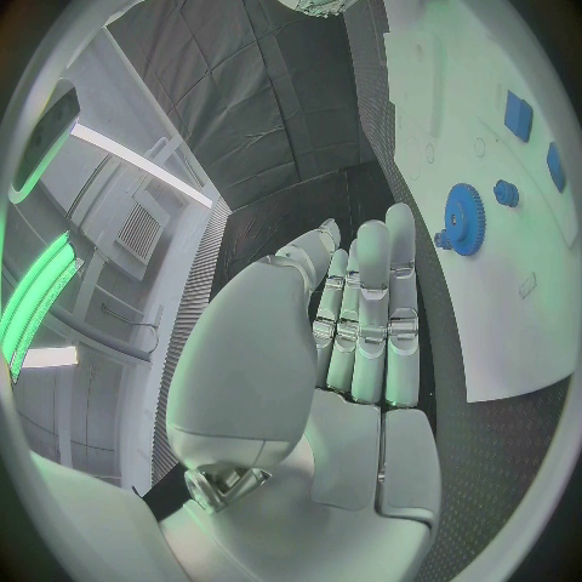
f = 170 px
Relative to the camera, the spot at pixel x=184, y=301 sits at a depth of 116.3 centimetres.
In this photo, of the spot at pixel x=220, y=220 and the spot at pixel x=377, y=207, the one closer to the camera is the spot at pixel x=377, y=207.
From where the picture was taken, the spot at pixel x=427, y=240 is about 20.0 centimetres away.
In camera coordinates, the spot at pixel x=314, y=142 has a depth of 86.6 centimetres.
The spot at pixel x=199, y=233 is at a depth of 147.4 centimetres.
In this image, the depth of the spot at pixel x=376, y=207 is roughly 74.2 centimetres.
